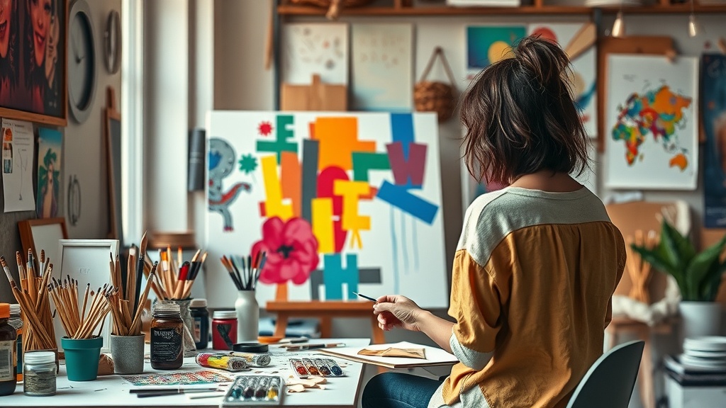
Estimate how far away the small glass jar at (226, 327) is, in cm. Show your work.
Edges: (224, 310), (224, 350)
Real size ≈ 11.2 cm
Size in the image = 350 − 310 = 40 px
Focal length ≈ 800 px
Depth = focal length × real size / size in the image = 800 × 11.2 / 40 = 224.0 cm
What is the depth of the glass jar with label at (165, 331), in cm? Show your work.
Edges: (167, 301), (166, 370)
Real size ≈ 16.2 cm
Size in the image = √((167 − 166)² + (370 − 301)²) = 69 px
Depth = focal length × real size / size in the image = 800 × 16.2 / 69 = 187.8 cm
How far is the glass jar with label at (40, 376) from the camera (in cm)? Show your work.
Edges: (40, 350), (40, 396)
Real size ≈ 9.2 cm
Size in the image = 396 − 350 = 46 px
Depth = focal length × real size / size in the image = 800 × 9.2 / 46 = 160.0 cm
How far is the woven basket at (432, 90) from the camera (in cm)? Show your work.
Edges: (440, 46), (440, 122)
Real size ≈ 39.1 cm
Size in the image = 122 − 46 = 76 px
Depth = focal length × real size / size in the image = 800 × 39.1 / 76 = 411.6 cm
